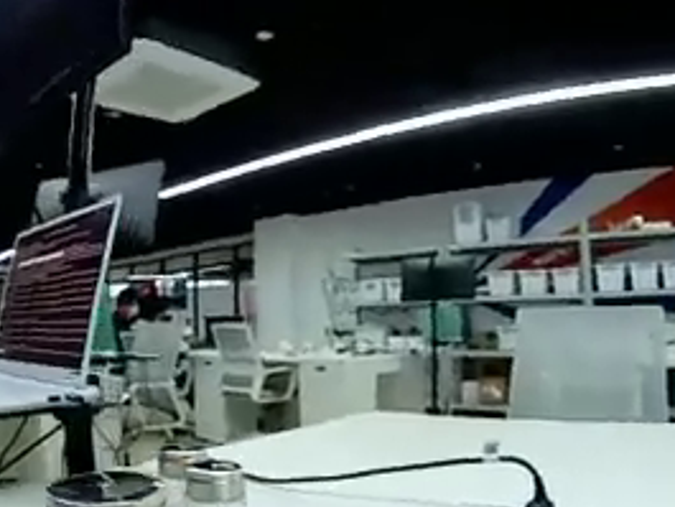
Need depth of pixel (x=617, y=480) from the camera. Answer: Around 56 centimetres
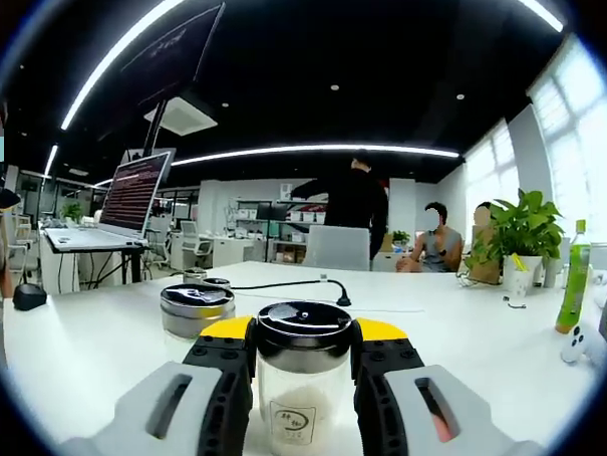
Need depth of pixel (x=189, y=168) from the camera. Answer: Around 502 centimetres
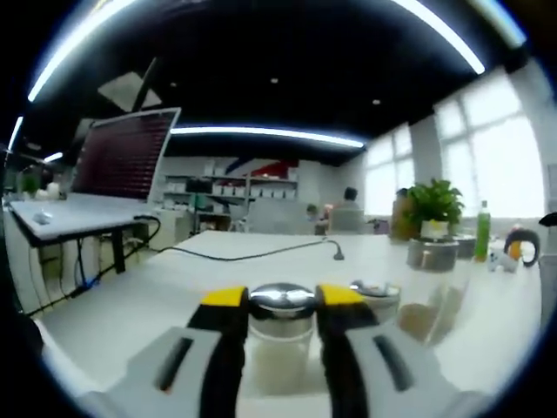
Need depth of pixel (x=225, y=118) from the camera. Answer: Around 326 centimetres
